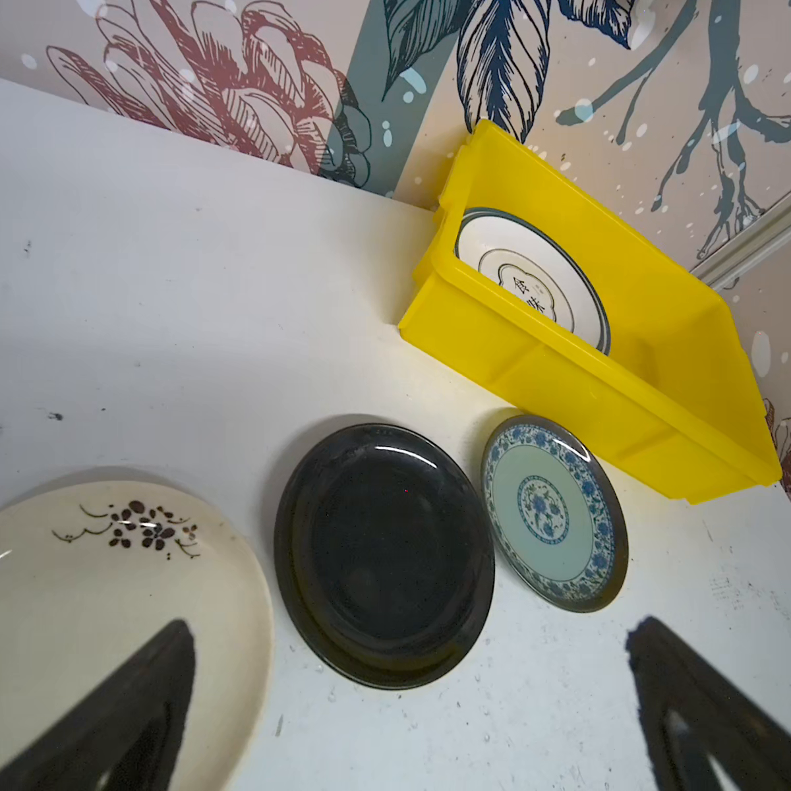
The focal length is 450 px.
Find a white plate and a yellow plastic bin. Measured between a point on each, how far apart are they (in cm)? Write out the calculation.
White plate: at (15, 621), depth ~ 19.5 cm
Yellow plastic bin: at (661, 405), depth ~ 35.5 cm
Offset across the image ~ 38.3 cm
Depth offset = 35.5 - 19.5 = 16.0 cm
Total distance = sqrt(offset across the image**2 + depth offset**2) = sqrt(38.3**2 + 16.0**2) = 41.5 cm
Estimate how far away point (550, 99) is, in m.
0.46
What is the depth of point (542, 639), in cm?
31.6
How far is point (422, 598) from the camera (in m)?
0.28
